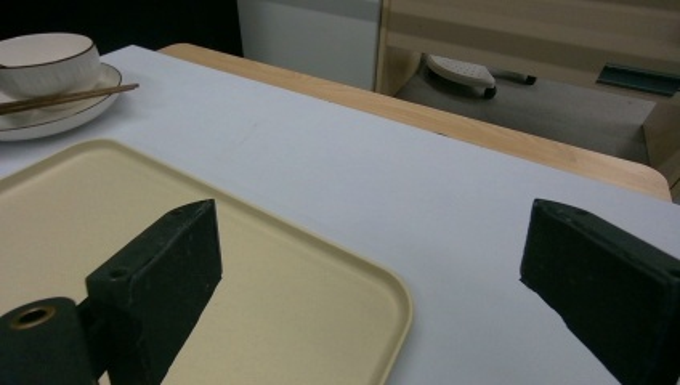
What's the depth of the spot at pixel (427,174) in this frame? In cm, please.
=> 36.1cm
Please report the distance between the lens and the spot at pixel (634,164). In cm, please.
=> 41.0cm
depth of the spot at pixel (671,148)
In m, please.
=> 1.262m
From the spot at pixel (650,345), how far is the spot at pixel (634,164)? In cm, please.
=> 46.1cm
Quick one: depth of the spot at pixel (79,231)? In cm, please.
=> 28.7cm
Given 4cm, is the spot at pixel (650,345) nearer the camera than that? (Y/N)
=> N
